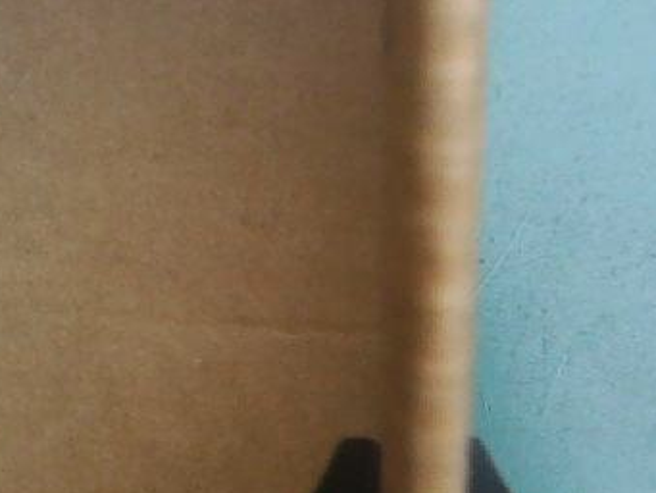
how far away is the spot at pixel x=593, y=77 from the camera in this shot
Reply in plain English.
The spot at pixel x=593, y=77 sits 15.0 in from the camera.
What's the depth of the spot at pixel x=624, y=14 in this frame? Reply in plain English.
Looking through the camera, the spot at pixel x=624, y=14 is about 15.1 in away.
If I'm looking through this camera, how far away is the spot at pixel x=524, y=409? Reply in plain English.
The z-distance from the camera to the spot at pixel x=524, y=409 is 14.1 in.
the depth at the spot at pixel x=574, y=108? Reply in plain English.
The distance from the camera to the spot at pixel x=574, y=108 is 14.9 in.
What's the camera's distance to the spot at pixel x=547, y=424? Reply in plain English.
Seen from the camera, the spot at pixel x=547, y=424 lies at a depth of 14.0 in.
